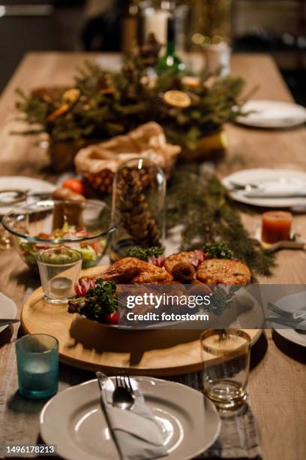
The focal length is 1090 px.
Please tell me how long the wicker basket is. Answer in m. 0.25
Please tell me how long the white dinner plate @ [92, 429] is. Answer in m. 0.26
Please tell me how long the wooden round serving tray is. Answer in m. 0.38
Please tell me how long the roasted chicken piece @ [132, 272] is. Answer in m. 0.15
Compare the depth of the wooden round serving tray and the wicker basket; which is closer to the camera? wooden round serving tray
